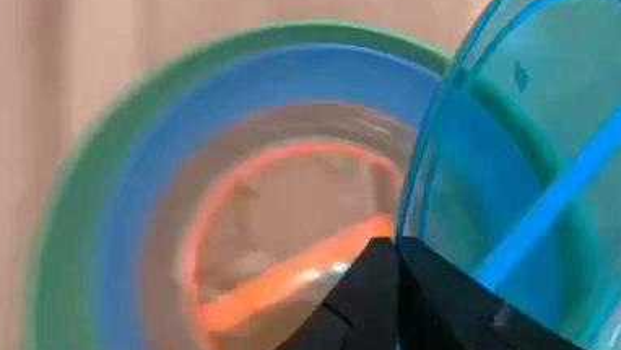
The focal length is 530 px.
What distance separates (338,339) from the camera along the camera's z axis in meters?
0.065

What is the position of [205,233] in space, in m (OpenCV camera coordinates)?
(-0.052, 0.029, 0.266)

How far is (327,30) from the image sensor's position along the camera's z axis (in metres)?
0.264

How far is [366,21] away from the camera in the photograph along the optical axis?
30.4cm

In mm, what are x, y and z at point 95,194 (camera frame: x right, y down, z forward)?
(-100, 9, 251)

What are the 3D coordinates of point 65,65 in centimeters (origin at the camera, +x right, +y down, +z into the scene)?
(-13.7, -6.2, 30.3)

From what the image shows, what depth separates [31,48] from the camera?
306 millimetres

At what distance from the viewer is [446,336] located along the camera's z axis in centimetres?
6.8

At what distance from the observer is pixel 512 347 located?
0.201 ft

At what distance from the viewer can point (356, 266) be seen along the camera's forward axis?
0.295ft

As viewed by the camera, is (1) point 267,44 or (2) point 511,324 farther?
(1) point 267,44

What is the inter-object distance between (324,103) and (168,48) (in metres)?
0.103

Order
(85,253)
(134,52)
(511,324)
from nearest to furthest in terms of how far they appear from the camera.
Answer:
(511,324)
(85,253)
(134,52)

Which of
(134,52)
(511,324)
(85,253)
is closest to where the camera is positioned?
(511,324)

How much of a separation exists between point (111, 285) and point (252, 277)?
6.4 cm

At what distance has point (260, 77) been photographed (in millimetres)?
261

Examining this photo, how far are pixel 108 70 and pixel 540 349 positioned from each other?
29.0 cm

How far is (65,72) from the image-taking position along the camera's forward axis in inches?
11.89

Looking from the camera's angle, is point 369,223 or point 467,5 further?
point 467,5

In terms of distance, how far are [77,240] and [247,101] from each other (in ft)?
0.330

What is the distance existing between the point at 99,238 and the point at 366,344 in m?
0.207

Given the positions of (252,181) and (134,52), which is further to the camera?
(134,52)

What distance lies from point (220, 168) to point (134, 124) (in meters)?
0.046
